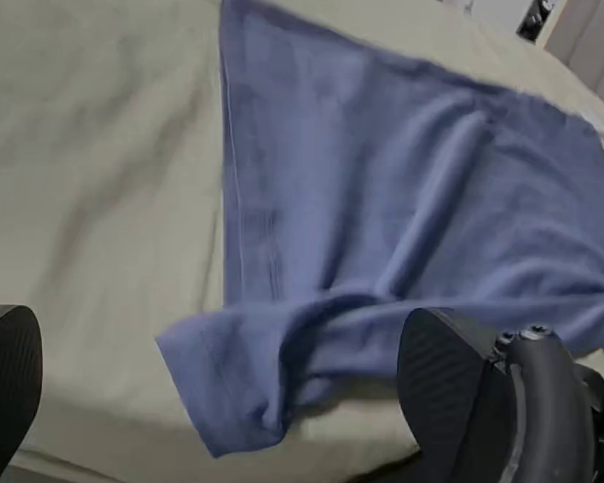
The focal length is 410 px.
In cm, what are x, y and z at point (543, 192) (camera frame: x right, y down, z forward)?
(26.5, -3.5, 40.9)

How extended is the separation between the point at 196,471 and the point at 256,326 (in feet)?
0.224

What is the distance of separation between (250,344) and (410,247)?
0.122m

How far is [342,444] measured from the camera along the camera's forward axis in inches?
7.05

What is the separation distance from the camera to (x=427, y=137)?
0.360 metres

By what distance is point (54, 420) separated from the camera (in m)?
0.136

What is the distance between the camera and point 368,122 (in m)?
0.342

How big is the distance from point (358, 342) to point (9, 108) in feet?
0.771

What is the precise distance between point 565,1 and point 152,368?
157.7 centimetres

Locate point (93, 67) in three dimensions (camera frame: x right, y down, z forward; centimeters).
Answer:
(-15.1, -12.1, 25.1)

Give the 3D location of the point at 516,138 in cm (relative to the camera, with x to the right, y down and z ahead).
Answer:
(27.5, -11.0, 47.4)

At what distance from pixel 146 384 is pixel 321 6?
572 millimetres

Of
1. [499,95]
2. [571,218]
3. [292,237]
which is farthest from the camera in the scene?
[499,95]

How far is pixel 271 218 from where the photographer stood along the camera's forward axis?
0.232m

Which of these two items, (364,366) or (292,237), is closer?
(364,366)

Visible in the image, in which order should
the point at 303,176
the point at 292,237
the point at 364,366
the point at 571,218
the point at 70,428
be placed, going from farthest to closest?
the point at 571,218 > the point at 303,176 > the point at 292,237 > the point at 364,366 > the point at 70,428

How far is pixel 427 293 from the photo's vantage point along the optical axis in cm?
24.3

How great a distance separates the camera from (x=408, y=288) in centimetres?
23.7

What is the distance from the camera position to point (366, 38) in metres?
0.519

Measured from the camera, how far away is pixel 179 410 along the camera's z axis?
156mm

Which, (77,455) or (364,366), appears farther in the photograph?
(364,366)

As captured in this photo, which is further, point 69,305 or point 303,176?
point 303,176

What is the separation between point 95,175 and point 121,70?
0.367ft
